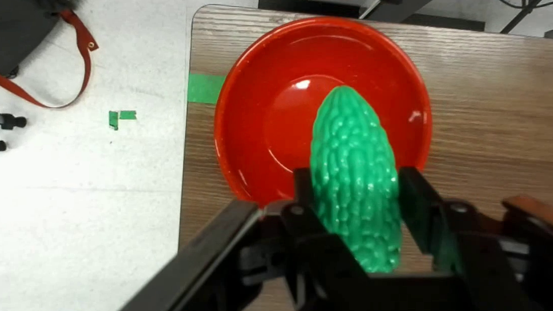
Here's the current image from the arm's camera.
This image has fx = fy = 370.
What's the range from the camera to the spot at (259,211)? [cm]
12.4
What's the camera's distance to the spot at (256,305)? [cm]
34.6
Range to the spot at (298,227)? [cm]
11.7
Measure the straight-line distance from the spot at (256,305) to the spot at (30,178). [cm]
99.5
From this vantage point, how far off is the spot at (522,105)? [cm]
32.4
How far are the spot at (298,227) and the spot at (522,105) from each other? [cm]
30.6
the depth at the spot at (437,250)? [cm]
13.2
